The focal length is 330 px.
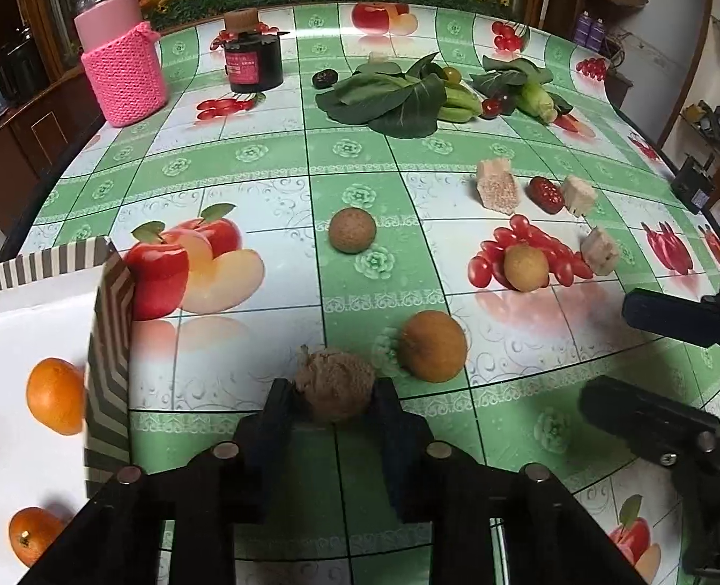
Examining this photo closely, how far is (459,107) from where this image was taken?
0.240m

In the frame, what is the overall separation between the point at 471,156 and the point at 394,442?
21.4 cm

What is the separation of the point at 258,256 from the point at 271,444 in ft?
0.340

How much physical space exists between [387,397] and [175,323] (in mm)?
102

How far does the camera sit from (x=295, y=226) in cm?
17.3

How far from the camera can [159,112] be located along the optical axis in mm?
262

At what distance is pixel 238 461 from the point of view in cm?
7.2

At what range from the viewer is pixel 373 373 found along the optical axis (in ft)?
0.398

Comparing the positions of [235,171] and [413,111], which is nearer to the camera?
[235,171]

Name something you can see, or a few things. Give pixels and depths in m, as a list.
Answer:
- worktop [239, 155]: 0.209 m
- red date [546, 195]: 0.189 m
- rough brown fruit [334, 388]: 0.112 m

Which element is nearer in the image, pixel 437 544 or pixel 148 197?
pixel 437 544

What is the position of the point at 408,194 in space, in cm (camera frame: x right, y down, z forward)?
(3.0, -5.9, 19.3)

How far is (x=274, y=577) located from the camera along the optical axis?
0.083 meters

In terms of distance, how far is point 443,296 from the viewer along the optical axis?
0.507 ft

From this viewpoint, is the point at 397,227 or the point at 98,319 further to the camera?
the point at 397,227

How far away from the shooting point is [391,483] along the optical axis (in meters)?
0.076

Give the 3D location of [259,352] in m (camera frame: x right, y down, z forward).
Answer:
(-0.042, 0.025, 0.134)

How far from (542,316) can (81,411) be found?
21.6cm
